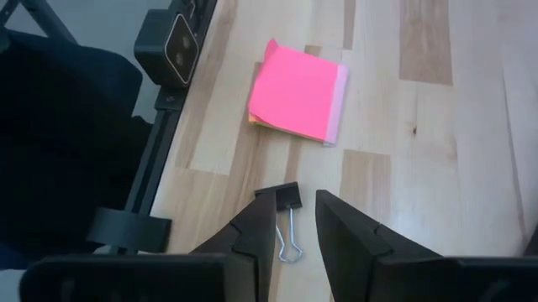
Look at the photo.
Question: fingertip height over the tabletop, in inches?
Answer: 3.9 inches

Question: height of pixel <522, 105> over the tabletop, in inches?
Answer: 0.0 inches

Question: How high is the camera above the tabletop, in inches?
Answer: 8.2 inches

